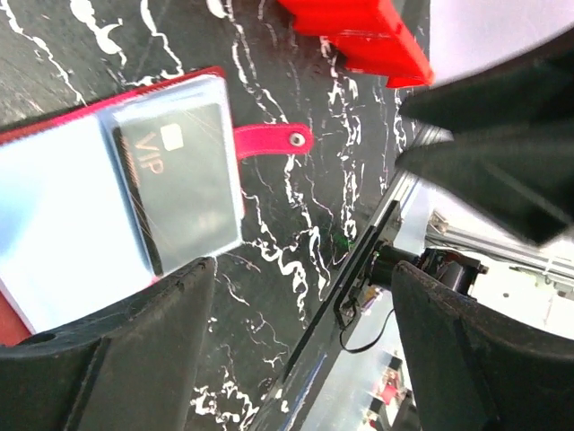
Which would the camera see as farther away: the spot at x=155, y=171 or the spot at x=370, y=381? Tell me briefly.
The spot at x=370, y=381, it's more distant.
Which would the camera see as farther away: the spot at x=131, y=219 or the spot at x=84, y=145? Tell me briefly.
The spot at x=131, y=219, it's more distant.
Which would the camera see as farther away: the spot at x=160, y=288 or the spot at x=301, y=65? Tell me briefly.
The spot at x=301, y=65, it's more distant.
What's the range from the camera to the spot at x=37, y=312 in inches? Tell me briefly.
6.6 in, roughly.
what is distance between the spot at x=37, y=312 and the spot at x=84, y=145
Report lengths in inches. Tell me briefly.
Around 2.9 in, point to point.
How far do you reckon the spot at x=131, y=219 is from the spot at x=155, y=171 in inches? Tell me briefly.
The distance is about 1.1 in.
